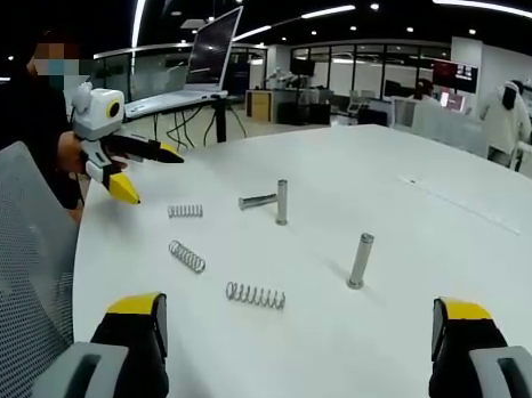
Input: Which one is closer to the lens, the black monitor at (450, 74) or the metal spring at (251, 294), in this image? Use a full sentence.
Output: Between the black monitor at (450, 74) and the metal spring at (251, 294), the one that comes first in depth is the metal spring.
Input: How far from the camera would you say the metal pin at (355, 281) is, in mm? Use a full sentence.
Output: Judging by eye, the metal pin at (355, 281) is 214 millimeters from the camera.
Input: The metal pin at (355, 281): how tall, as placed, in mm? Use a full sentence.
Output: In this pose, the height of the metal pin at (355, 281) is 57 millimeters.
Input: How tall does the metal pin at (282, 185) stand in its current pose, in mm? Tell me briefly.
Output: The metal pin at (282, 185) stands 53 millimeters high.
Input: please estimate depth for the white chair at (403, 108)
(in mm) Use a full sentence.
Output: The camera sees the white chair at (403, 108) at a depth of 2137 millimeters.
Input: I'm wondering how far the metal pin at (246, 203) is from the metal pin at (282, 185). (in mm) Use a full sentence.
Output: In the real scene, the metal pin at (282, 185) and the metal pin at (246, 203) are separated by 82 millimeters, point to point.
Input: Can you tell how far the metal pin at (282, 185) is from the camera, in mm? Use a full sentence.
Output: From the viewpoint of this photo, the metal pin at (282, 185) is 287 millimeters away.
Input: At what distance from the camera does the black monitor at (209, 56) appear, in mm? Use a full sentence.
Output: The range from the camera to the black monitor at (209, 56) is 586 millimeters.
